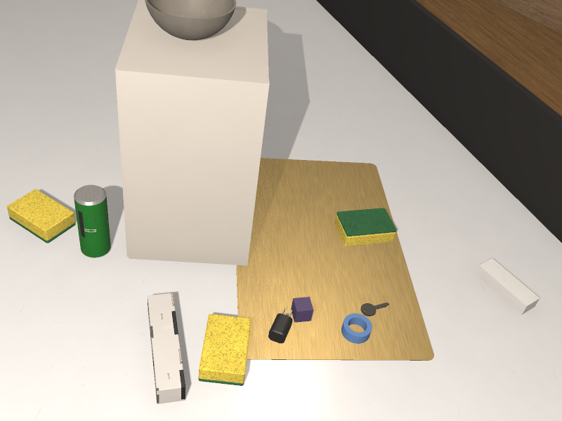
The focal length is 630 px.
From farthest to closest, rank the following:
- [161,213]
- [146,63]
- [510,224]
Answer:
[510,224] > [161,213] > [146,63]

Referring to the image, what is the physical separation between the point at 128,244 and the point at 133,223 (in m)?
0.05

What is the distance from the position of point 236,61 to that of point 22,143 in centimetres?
64.2

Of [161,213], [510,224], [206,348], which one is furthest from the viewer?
[510,224]

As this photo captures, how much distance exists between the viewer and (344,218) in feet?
4.08

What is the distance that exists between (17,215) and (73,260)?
0.14m

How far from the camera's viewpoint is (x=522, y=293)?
3.804 ft

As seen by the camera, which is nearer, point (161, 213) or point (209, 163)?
point (209, 163)

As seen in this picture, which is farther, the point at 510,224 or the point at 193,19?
the point at 510,224

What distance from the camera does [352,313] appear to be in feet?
3.55

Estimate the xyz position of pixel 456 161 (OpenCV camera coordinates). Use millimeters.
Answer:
(419, -118, 1500)

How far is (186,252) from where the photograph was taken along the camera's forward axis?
3.723ft

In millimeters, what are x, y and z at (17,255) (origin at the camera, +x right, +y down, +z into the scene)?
(-470, 79, 1118)

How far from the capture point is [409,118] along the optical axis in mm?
1620

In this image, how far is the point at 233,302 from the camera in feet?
3.59

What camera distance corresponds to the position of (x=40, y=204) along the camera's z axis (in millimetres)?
1173

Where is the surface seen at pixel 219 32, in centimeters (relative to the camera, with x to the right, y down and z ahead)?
(-9.9, -28.7, 101.2)

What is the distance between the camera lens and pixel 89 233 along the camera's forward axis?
1.09 meters

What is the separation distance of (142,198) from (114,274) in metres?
0.16

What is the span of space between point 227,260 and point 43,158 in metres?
0.48

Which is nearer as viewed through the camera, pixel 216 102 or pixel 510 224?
pixel 216 102

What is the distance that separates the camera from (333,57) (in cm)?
182.1

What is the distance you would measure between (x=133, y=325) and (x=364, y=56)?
45.18 inches
